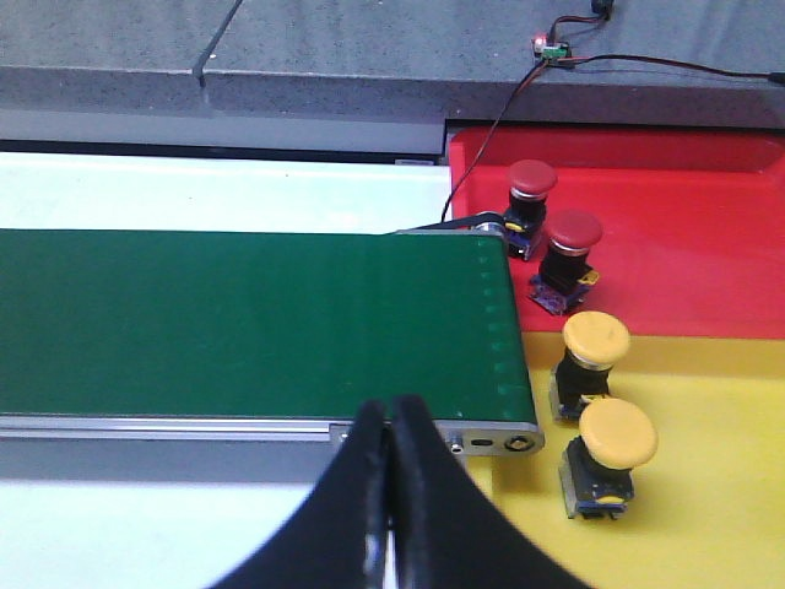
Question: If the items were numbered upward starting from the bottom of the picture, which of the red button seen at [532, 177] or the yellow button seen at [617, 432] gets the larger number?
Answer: the red button

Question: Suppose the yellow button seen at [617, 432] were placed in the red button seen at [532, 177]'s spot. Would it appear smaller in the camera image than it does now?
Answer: yes

